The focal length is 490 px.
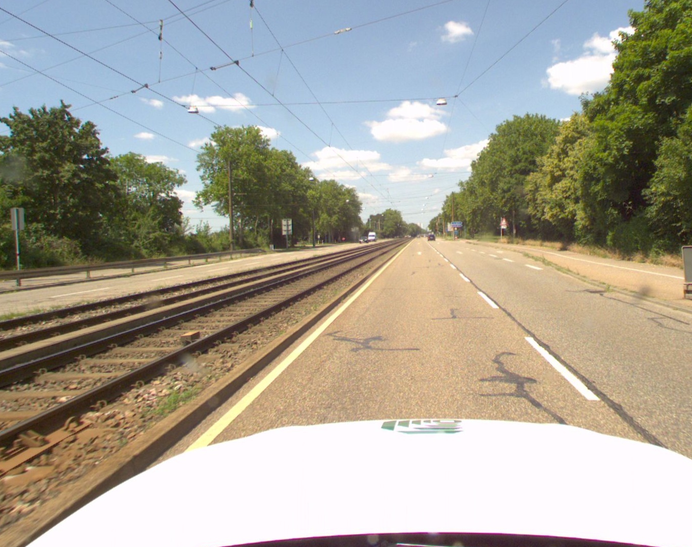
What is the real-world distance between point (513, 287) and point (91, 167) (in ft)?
103

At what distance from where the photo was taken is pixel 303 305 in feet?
39.4

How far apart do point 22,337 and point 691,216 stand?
19.7 meters

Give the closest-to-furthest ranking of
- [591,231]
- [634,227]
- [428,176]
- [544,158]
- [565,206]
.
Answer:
1. [634,227]
2. [591,231]
3. [565,206]
4. [544,158]
5. [428,176]

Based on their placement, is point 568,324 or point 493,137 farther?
point 493,137

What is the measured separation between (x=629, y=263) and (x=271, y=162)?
53810 mm

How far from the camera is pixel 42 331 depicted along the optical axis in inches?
408

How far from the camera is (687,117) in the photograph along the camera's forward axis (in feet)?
43.6

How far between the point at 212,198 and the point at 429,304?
60.3 m

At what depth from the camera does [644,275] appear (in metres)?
15.1

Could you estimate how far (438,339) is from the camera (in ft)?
24.4

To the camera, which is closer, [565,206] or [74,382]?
[74,382]

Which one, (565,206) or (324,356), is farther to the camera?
(565,206)

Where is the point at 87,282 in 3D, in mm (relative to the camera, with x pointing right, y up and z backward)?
(-12366, -307, -26496)

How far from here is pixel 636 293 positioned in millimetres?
11204

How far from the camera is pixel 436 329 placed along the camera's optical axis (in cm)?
825

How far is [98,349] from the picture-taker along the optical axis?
744 centimetres

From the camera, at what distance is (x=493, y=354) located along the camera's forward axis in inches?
251

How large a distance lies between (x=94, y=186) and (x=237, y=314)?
27.2m

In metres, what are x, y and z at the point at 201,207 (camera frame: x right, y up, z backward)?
(-18.48, 8.89, -68.52)

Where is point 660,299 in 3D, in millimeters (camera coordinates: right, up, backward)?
(7001, -583, -10129)

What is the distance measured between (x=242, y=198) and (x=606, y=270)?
180 ft

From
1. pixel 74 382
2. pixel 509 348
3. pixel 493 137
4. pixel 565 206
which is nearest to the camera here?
pixel 74 382
